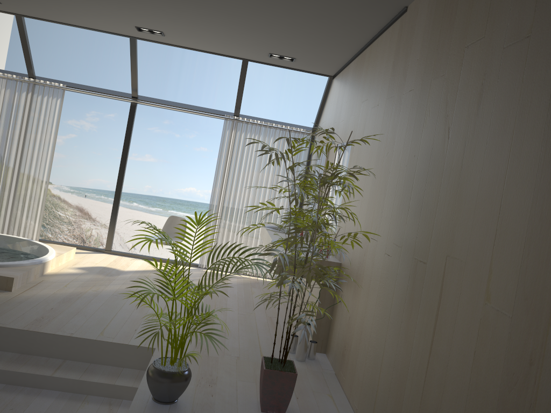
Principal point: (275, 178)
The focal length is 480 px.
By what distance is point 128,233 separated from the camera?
53.4ft

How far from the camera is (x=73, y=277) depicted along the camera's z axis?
4960 mm

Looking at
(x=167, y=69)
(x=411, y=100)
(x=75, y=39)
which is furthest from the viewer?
(x=167, y=69)

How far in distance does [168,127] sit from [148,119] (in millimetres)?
695

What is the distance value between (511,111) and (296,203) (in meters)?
1.29

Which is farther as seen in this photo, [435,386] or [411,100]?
[411,100]

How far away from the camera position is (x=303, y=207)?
6.48 m

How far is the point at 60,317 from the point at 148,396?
139 cm

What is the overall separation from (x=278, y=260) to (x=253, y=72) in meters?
13.5

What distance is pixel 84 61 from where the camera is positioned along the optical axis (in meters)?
15.3

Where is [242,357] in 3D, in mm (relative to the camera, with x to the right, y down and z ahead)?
(-247, 1360, 3607)

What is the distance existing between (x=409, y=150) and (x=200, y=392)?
1957mm

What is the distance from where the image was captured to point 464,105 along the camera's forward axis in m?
2.26

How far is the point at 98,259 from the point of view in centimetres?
593

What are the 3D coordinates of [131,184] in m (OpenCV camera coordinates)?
(-4.92, 0.23, 16.21)

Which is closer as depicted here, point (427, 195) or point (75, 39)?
point (427, 195)

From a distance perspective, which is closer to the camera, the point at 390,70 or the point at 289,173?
the point at 390,70

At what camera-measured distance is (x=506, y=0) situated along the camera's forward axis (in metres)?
2.04

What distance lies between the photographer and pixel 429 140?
2.60 metres

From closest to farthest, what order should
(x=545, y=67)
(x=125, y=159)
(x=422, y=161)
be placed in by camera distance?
(x=545, y=67), (x=422, y=161), (x=125, y=159)

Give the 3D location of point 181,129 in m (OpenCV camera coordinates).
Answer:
(-3.27, -1.69, 16.52)

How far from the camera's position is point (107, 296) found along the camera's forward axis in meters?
4.52

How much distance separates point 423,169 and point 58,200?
14.9 m
